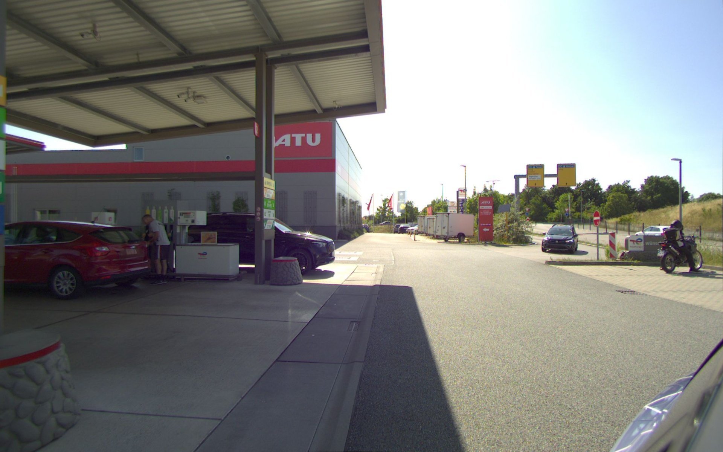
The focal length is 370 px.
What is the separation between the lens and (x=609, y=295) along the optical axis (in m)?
8.28

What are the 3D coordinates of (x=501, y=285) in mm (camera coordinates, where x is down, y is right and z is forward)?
(1553, 3649, 9426)

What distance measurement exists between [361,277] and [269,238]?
9.55 feet

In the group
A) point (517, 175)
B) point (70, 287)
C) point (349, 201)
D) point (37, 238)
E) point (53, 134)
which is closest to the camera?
point (70, 287)

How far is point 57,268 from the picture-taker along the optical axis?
7250mm

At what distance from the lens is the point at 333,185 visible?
29.2 meters

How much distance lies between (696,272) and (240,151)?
91.2 feet

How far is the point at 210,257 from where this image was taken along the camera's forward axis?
950cm

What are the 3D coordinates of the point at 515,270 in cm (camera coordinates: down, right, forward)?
(159, 538, 1267)

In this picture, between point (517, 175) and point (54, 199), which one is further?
point (517, 175)

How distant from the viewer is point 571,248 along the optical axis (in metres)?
22.2

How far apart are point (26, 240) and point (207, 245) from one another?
136 inches

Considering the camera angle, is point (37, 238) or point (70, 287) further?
point (37, 238)

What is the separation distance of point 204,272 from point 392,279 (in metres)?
4.88

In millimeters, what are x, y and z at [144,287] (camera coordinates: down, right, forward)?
(1439, -4816, 8458)

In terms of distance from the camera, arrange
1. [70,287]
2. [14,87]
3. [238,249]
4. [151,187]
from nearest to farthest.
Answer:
[14,87], [70,287], [238,249], [151,187]

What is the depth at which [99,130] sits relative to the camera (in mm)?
15247

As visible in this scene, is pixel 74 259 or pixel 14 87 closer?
pixel 14 87

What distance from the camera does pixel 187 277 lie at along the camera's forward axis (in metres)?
9.55

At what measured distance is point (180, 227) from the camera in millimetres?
9771

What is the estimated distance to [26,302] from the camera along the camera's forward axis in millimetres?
6765

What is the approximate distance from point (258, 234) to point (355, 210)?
34.6 m

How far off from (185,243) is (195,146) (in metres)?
22.9
